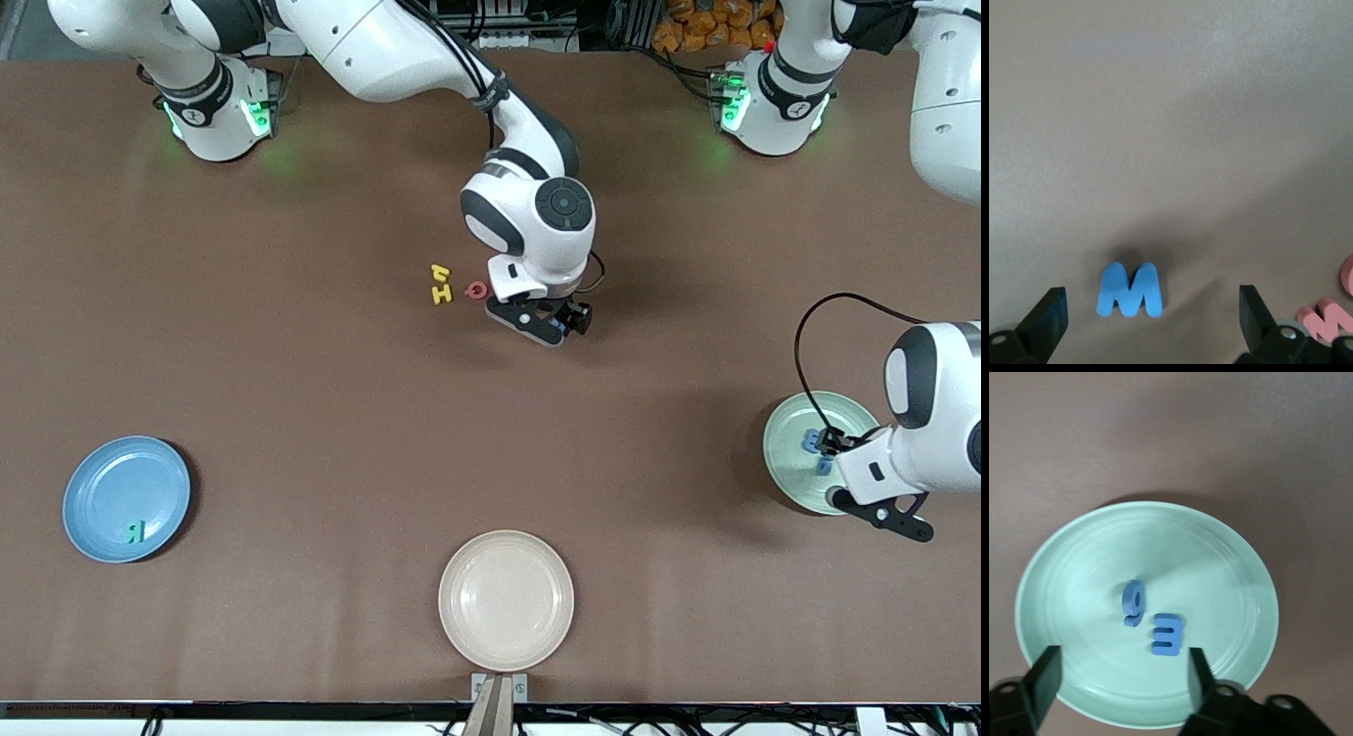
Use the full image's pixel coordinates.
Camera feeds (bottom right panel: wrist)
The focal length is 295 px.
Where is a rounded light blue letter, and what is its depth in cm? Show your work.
Pixel: (1134, 602)
Edge pixels: (1133, 580), (1133, 626)
Size in pixels = 626 − 580 = 46 px
True size ≈ 3.7 cm
Depth = focal length × true size / size in pixels = 295 × 3.7 / 46 = 23.7 cm
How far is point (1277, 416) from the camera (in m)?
0.198
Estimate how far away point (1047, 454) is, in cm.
21.1
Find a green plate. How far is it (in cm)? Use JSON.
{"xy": [1065, 591], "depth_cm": 23.9}
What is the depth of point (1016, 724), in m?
0.085
